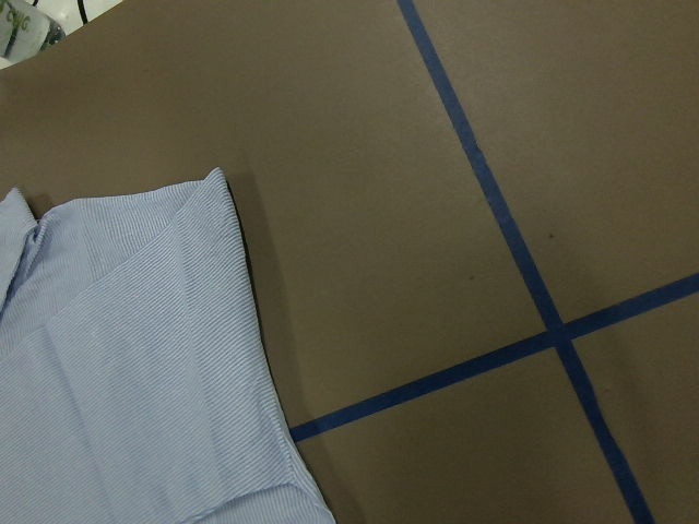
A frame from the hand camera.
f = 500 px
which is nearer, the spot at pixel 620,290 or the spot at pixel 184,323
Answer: spot at pixel 620,290
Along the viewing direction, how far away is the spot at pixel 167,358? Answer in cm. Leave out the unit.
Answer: 37
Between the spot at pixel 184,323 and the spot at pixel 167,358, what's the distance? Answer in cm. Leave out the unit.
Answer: 3
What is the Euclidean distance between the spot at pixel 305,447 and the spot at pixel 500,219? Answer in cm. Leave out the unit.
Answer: 20
